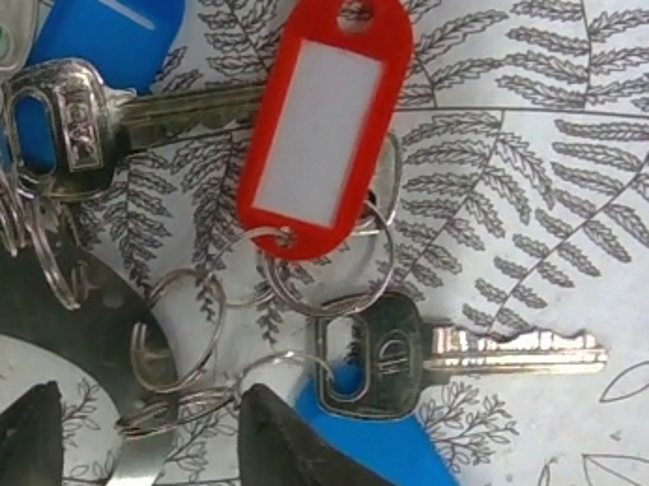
(1) How far does the point at <591, 279> lie from the point of view of this shot, in cm?
Solution: 15.8 cm
(2) I want to know how far the point at <352, 475> is from the camera. Give it in cm.
Solution: 10.0 cm
(3) how far is it the point at <363, 204> to the point at <591, 279>
Give it in cm.
Solution: 4.4 cm
